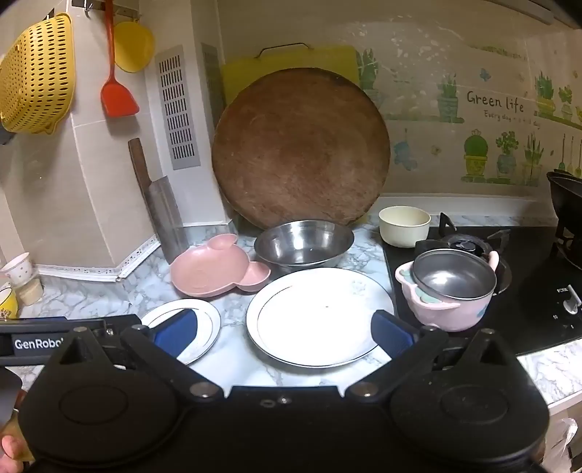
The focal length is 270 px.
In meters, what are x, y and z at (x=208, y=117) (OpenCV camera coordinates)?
(-0.182, -0.268, 0.546)

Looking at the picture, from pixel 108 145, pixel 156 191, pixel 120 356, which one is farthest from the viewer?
pixel 156 191

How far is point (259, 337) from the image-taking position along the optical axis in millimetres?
331

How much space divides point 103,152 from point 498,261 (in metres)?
0.701

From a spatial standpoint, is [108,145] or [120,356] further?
[108,145]

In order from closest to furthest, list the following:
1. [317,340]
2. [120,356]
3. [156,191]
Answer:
[120,356] < [317,340] < [156,191]

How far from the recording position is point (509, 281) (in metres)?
0.365

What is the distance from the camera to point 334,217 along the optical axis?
60.4 cm

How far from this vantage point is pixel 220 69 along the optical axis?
0.571 m

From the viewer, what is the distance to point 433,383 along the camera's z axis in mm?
52

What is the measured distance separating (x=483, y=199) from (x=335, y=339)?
0.616 m

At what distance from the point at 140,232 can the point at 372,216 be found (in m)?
0.574

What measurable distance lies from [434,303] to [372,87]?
0.532 metres

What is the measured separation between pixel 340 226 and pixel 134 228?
17.16 inches

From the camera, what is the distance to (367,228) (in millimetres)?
646

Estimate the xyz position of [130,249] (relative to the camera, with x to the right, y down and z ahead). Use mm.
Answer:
(-334, 25, 494)

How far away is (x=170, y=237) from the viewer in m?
0.605

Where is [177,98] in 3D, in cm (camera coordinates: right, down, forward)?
(-25.5, -31.7, 52.1)

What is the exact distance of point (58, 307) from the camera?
46.0cm

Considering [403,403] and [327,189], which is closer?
[403,403]

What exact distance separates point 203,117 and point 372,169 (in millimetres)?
382

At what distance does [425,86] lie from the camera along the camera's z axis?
542 millimetres
